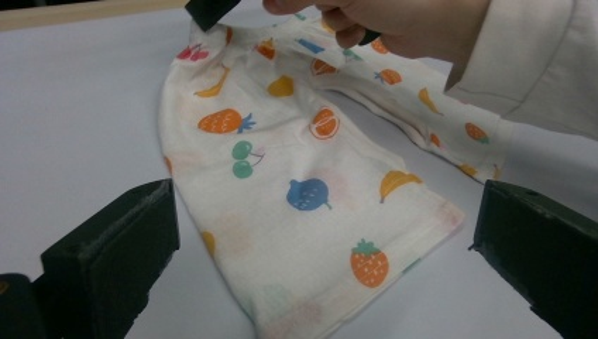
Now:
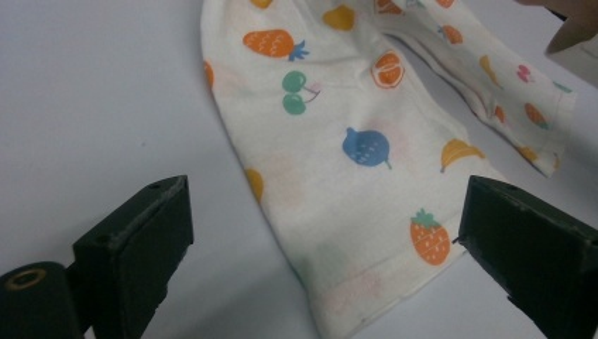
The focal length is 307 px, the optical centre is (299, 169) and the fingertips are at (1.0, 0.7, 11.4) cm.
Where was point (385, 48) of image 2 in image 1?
[320, 106]
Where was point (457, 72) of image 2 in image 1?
[394, 110]
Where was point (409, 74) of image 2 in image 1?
[344, 122]
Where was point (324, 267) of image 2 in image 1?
[269, 304]
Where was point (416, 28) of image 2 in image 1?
[352, 80]
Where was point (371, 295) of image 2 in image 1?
[313, 323]
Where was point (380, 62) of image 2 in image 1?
[316, 119]
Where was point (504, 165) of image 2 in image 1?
[441, 186]
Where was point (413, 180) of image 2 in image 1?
[353, 214]
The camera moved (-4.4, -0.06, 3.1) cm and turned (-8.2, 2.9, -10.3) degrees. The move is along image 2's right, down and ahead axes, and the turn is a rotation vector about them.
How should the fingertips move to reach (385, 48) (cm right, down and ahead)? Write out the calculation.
In image 1: (320, 106)
Lens distortion: small
Corrected for the turn = (320, 106) rotated by (8.2, -2.9, 10.3) degrees = (320, 63)
Disparity in x = 320 − 385 = -65 px
Pixels from centre = 320 − 299 = 21 px
Depth = (focal length × move right − pixels from centre × move ahead) / disparity = (307 × (-4.4) − 21 × 3.1) / (-65) = (-1350.8 − 65.1) / (-65) = -1415.9 / (-65) = 21.8 cm
Right of the camera = (x − centre x) × depth / focal length = (385 − 299) × 21.8 / 307 = 6.1 cm
Down from the camera = (y − centre y) × depth / focal length = (48 − 169) × 21.8 / 307 = -8.6 cm
Offset = (right, down, depth) − fingertips = (6.1, -8.6, 21.8) − (1.0, 0.7, 11.4) = (5.1, -9.3, 10.4) cm
Would the fingertips close on that exact spot? no
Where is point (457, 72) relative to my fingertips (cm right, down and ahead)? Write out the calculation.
In image 1: (394, 110)
Lens distortion: small
Corrected for the turn = (394, 110) rotated by (8.2, -2.9, 10.3) degrees = (393, 82)
Disparity in x = 393 − 457 = -64 px
Pixels from centre = 393 − 299 = 94 px
Depth = (focal length × move right − pixels from centre × move ahead) / disparity = (307 × (-4.4) − 94 × 3.1) / (-64) = (-1350.8 − 291.4) / (-64) = -1642.2 / (-64) = 25.7 cm
Right of the camera ≈ 13.4 cm
Down from the camera ≈ -8.2 cm
Offset = (right, down, depth) − fingertips = (13.4, -8.2, 25.7) − (1.0, 0.7, 11.4) = (12.4, -8.9, 14.3) cm
Would the fingertips close on that exact spot? no
